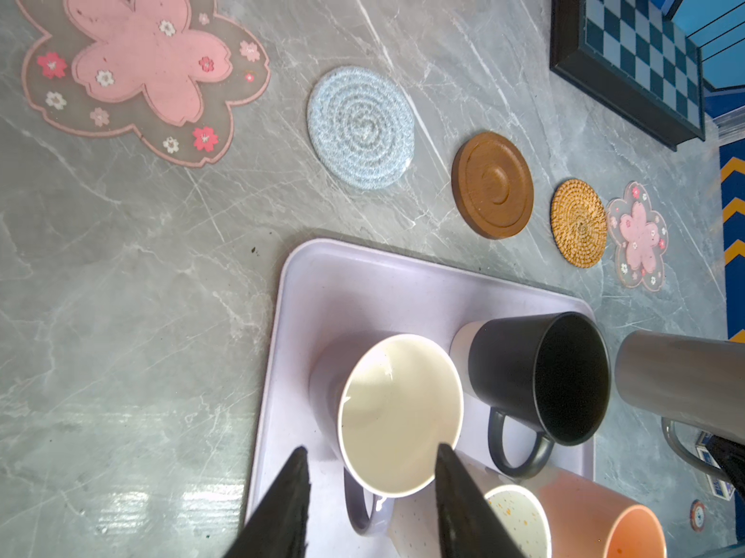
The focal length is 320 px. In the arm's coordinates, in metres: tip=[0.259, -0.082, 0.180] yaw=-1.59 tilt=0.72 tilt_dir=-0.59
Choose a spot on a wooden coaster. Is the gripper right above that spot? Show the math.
Wooden coaster: at (491, 173)
Going straight down, the gripper lands at: (276, 379)
Offset right in the image ≈ 0.222 m
Offset up in the image ≈ 0.190 m
Image right, in the arm's axes = (cos(yaw), sin(yaw)) = (cos(-1.59), sin(-1.59)) = (-0.019, -1.000)
Image up, in the arm's axes = (-sin(yaw), cos(yaw)) = (1.000, -0.019)
Move = offset right × image right + offset up × image up = 0.222 × (-0.019, -1.000) + 0.190 × (1.000, -0.019) = (0.186, -0.226) m
New position = tip + move = (0.259, -0.082) + (0.186, -0.226) = (0.445, -0.308) m
Length of the move = √(0.186² + (-0.226)²) = 0.293 m
Lined up (within 0.02 m)? 0.293 ≥ 0.02, so no
